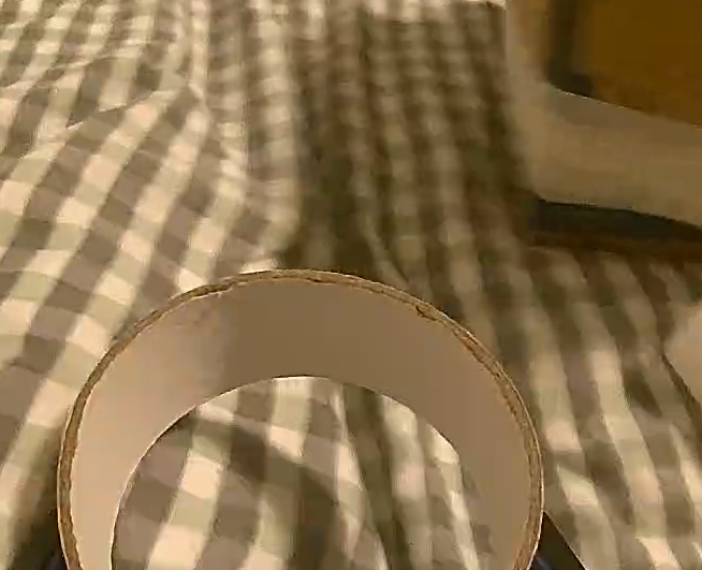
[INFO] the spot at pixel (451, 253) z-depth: 231 mm
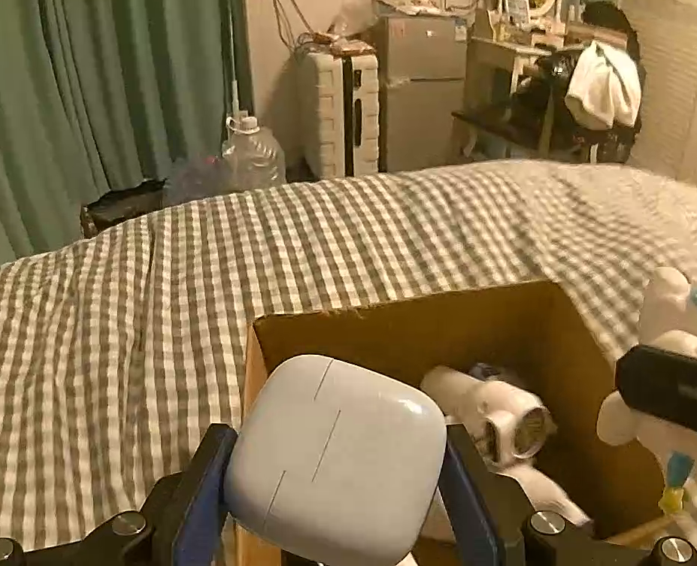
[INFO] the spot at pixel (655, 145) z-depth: 2328 mm
